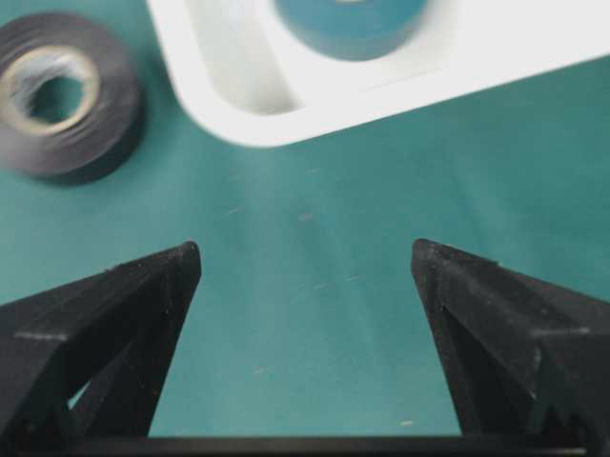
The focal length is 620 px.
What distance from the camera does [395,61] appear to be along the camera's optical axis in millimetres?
263

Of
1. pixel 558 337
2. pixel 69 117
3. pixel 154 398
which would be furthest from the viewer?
pixel 69 117

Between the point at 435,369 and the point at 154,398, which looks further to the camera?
the point at 435,369

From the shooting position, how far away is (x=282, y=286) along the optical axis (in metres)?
0.24

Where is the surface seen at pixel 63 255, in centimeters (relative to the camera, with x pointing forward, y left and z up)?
(24.8, 9.5, -0.7)

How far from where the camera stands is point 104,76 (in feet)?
0.80

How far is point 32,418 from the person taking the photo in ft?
0.26

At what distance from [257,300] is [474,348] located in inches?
5.01

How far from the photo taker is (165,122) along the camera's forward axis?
0.26 m

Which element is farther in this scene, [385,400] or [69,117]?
[69,117]

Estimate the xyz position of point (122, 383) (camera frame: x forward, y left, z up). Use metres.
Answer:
(0.123, 0.035, -0.029)

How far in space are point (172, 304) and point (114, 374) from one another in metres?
0.02

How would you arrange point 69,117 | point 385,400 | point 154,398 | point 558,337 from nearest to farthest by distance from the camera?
point 558,337 < point 154,398 < point 385,400 < point 69,117

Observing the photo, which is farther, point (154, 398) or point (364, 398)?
point (364, 398)

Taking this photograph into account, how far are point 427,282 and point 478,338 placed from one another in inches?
1.22

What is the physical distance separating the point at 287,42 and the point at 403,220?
9.1 centimetres

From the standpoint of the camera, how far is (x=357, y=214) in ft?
0.82

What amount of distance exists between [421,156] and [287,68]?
6.8cm

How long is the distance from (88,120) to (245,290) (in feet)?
0.30

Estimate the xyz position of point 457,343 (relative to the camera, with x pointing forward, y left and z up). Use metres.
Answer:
(0.128, -0.032, -0.022)

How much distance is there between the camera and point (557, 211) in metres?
0.25

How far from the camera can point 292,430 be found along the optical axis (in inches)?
9.11

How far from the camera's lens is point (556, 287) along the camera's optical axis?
11.1 cm
